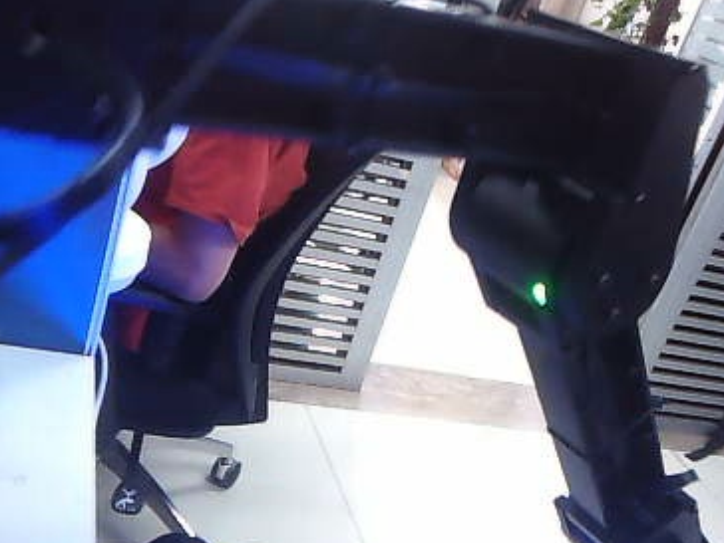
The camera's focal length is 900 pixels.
Determine whether the surface at (357, 217) is positioned at a distance of less than 500 cm from the camera. Yes.
Need depth of the surface at (567, 146) from the camera. 35.3 cm.
210 cm — is the surface at (422, 380) closer than that to the camera? No.
